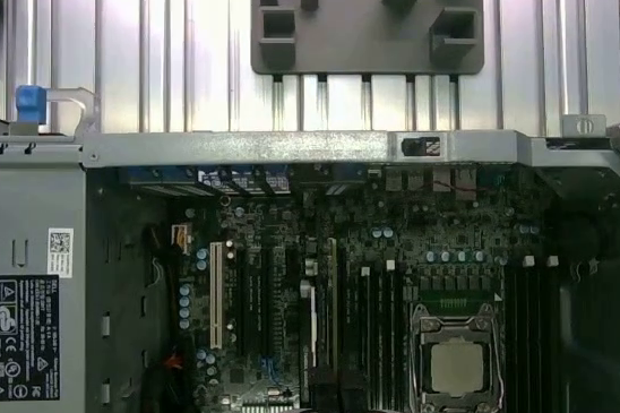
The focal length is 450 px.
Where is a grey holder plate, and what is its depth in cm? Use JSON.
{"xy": [323, 20], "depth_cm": 39.7}
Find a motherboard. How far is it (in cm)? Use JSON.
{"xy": [366, 269], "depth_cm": 35.6}
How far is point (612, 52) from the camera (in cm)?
40.6
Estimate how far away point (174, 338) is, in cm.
36.4
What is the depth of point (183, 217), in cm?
37.5
